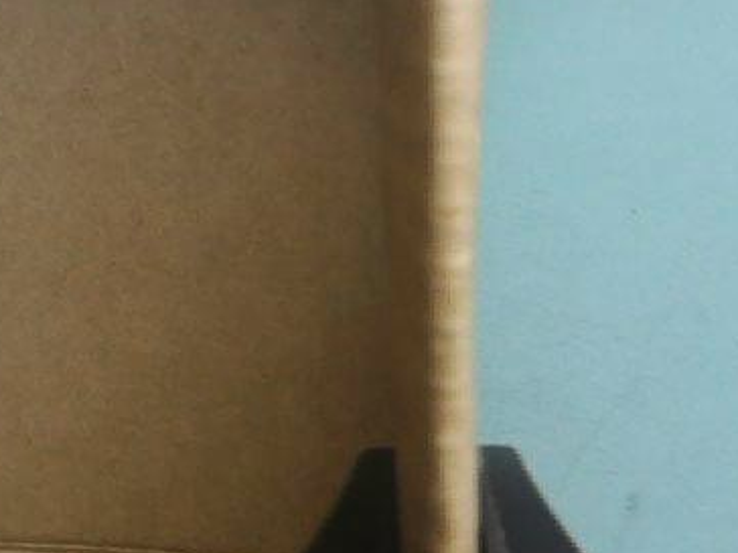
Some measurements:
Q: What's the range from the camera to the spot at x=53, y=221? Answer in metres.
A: Estimated at 0.169 metres.
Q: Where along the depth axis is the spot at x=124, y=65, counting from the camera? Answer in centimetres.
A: Maybe 16.1 centimetres.
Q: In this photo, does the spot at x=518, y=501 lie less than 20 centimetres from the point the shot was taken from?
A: yes
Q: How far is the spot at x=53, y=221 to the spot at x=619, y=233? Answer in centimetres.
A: It's about 37.4 centimetres.
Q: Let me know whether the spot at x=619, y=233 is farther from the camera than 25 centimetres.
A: yes
